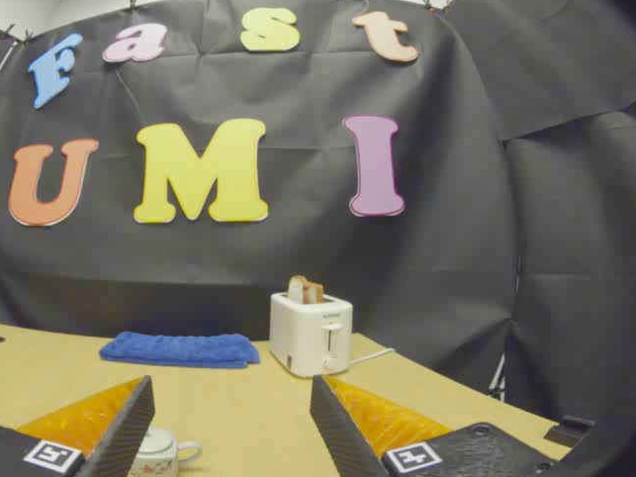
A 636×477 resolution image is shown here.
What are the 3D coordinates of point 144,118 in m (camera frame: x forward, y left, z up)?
(0.775, 0.493, 0.417)

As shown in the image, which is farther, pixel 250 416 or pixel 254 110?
pixel 254 110

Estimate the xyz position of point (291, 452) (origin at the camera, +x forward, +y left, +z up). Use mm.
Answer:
(315, 13, -305)

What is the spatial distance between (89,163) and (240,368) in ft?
2.54

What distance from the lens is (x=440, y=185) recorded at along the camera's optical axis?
2.715 feet

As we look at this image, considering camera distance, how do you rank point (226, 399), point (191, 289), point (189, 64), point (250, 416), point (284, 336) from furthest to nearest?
point (189, 64), point (191, 289), point (284, 336), point (226, 399), point (250, 416)

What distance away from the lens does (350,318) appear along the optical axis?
1.945 ft

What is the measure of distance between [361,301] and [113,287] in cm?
67.3

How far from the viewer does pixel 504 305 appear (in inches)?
31.34

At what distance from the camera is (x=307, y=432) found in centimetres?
36.8

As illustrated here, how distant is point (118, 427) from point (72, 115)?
1.12 metres

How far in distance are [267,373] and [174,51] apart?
3.691ft

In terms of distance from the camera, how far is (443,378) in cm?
53.5

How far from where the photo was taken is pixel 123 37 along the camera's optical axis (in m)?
0.79

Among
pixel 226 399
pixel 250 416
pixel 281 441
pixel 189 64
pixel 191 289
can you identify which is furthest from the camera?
pixel 189 64

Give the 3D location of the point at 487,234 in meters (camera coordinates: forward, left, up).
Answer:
(0.818, -0.493, 0.015)

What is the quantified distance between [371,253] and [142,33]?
118.4 cm

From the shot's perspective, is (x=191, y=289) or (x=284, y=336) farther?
(x=191, y=289)

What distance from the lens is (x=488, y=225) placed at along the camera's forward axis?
2.691 feet

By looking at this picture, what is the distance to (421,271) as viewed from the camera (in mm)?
818

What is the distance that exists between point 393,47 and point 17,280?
1.52m

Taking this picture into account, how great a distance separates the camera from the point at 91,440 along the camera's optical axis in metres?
0.06

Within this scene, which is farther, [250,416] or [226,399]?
[226,399]
